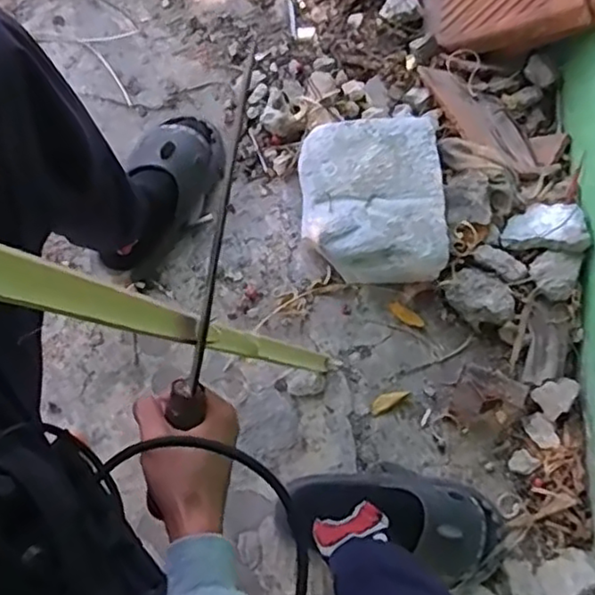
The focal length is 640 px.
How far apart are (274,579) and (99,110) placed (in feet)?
2.437

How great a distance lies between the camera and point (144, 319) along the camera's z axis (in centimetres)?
43.3

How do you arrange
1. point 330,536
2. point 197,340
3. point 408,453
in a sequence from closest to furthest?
point 197,340 → point 330,536 → point 408,453

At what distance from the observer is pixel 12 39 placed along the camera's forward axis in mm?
454

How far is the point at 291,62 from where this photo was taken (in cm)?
102.4

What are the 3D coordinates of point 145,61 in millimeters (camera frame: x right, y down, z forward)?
(-254, -396, 1041)

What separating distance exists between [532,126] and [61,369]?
810 millimetres

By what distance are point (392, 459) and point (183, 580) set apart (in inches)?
19.49

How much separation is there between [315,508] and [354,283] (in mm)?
317

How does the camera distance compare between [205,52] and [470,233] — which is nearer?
[470,233]

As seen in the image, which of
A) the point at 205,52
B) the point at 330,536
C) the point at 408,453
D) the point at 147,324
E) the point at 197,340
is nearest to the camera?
the point at 147,324

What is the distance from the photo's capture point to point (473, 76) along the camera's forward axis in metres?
1.026

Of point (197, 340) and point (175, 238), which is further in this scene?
point (175, 238)

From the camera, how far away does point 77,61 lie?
103.4cm

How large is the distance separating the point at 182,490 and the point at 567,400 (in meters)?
0.618

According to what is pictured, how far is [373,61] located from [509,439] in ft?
2.025

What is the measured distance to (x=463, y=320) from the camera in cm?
95.8

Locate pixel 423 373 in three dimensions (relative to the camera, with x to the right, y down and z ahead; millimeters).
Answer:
(181, 108, 938)

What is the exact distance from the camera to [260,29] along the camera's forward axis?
1058 millimetres

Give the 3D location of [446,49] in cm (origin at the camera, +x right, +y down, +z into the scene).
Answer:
(24.6, -40.9, 103.5)

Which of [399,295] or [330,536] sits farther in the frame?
[399,295]

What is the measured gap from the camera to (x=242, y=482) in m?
0.891

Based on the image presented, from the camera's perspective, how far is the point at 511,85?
102.2 centimetres
